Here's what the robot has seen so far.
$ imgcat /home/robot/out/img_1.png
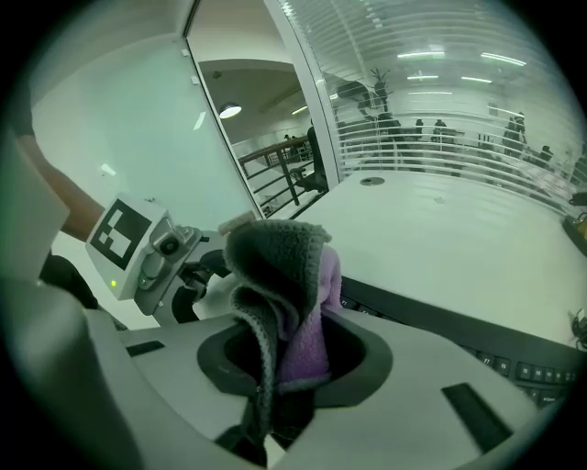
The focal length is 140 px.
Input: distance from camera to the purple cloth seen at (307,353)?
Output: 3 inches
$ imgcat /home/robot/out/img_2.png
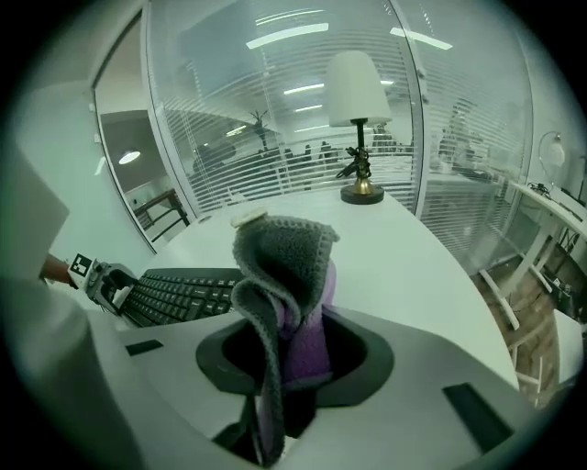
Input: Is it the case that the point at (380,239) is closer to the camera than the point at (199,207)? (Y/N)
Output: Y
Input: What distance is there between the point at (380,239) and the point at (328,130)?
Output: 16 inches
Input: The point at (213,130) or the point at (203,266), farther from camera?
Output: The point at (213,130)
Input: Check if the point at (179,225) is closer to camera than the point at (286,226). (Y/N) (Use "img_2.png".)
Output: N
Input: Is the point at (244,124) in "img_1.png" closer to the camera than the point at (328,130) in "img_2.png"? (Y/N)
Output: N
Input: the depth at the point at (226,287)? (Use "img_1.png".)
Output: 8 inches
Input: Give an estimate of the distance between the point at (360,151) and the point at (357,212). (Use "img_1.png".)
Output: 12 inches
